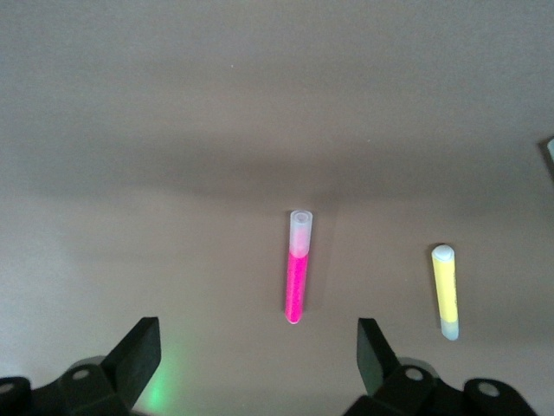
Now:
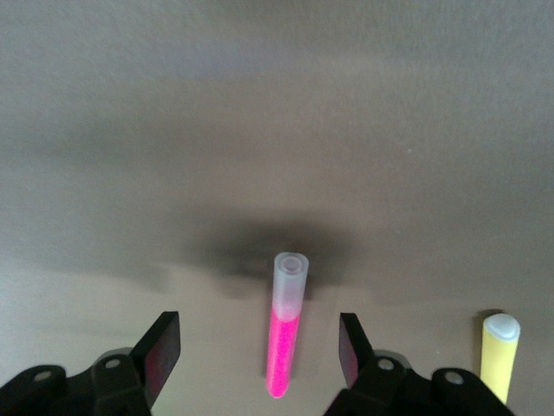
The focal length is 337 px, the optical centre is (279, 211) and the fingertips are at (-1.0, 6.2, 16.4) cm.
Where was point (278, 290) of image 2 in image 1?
[293, 236]
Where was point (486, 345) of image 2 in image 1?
[435, 268]
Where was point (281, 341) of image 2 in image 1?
[296, 273]
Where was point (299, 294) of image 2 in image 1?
[307, 236]
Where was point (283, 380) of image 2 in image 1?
[298, 307]
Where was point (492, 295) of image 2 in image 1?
[435, 231]
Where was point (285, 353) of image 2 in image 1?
[299, 283]
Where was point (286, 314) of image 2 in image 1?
[299, 252]
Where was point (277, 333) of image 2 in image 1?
[293, 268]
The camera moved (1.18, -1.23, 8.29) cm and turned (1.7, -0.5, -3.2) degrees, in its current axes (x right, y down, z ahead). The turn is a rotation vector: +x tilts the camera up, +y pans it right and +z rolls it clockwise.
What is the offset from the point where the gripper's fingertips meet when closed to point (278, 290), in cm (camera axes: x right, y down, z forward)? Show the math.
Match in image 1: (293, 236)
Lens distortion: small
Without the rotation = (293, 236) rotated by (-1.7, 0.5, 3.2) degrees = (294, 247)
Shift in y = 247 - 290 = -43 px
Pixels from centre = 247 - 211 = 36 px
Depth = (focal length * move down - pixels from centre * move ahead) / shift = (337 * (-1.23) - 36 * 8.29) / (-43) = (-414.51 - 298.44) / (-43) = -712.95 / (-43) = 16.6 cm
Right of the camera = (x - centre x) * depth / focal length = (278 - 279) * 16.6 / 337 = 0.0 cm
Down from the camera = (y - centre y) * depth / focal length = (290 - 211) * 16.6 / 337 = 3.9 cm
Offset = (right, down, depth) - fingertips = (0.0, 3.9, 16.6) - (-1.0, 6.2, 16.4) = (1.0, -2.3, 0.2) cm
If I closed now, would that point be between the fingertips? no
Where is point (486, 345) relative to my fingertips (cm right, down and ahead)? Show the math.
Match in image 1: (435, 268)
Lens distortion: small
Without the rotation = (435, 268) rotated by (-1.7, 0.5, 3.2) degrees = (436, 287)
Shift in y = 287 - 345 = -58 px
Pixels from centre = 287 - 211 = 76 px
Depth = (focal length * move down - pixels from centre * move ahead) / shift = (337 * (-1.23) - 76 * 8.29) / (-58) = (-414.51 - 630.04) / (-58) = -1044.55 / (-58) = 18.0 cm
Right of the camera = (x - centre x) * depth / focal length = (486 - 279) * 18.0 / 337 = 11.1 cm
Down from the camera = (y - centre y) * depth / focal length = (345 - 211) * 18.0 / 337 = 7.2 cm
Offset = (right, down, depth) - fingertips = (11.1, 7.2, 18.0) - (-1.0, 6.2, 16.4) = (12.1, 1.0, 1.6) cm
If I closed now, would that point be between the fingertips? no
